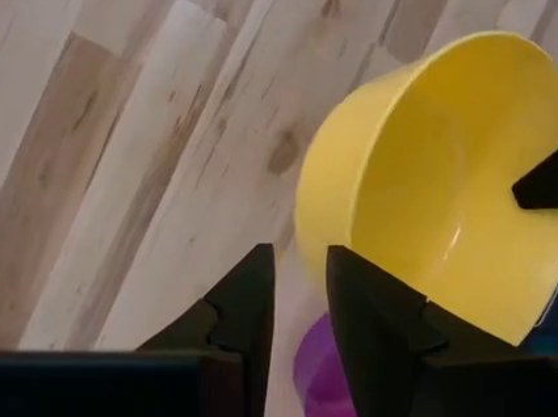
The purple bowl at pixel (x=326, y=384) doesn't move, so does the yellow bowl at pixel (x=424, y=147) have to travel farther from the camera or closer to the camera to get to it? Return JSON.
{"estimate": "farther"}
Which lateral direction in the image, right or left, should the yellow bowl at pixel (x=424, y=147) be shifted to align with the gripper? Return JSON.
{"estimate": "left"}
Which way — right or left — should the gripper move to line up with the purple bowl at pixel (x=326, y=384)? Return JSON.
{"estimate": "right"}
